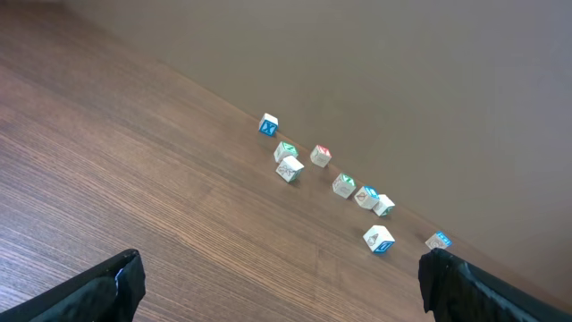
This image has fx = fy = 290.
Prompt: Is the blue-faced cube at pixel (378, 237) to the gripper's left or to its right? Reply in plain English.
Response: Compared with the jaws, the blue-faced cube at pixel (378, 237) is off to the right.

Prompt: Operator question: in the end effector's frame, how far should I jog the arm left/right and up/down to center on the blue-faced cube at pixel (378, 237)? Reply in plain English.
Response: The in-plane displacement from the gripper axis to the blue-faced cube at pixel (378, 237) amounts to 14.1 cm right and 22.9 cm down.

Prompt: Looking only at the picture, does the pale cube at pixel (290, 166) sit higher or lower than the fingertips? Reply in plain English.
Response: In the picture, the pale cube at pixel (290, 166) appears higher than the fingertips.

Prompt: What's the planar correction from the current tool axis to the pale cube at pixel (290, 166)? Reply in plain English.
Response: The alignment correction needed for the pale cube at pixel (290, 166) in the gripper's frame is 0.6 cm right and 14.4 cm down.

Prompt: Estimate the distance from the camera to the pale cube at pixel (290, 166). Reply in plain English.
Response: The pale cube at pixel (290, 166) lies at roughly 47.4 cm from the camera.

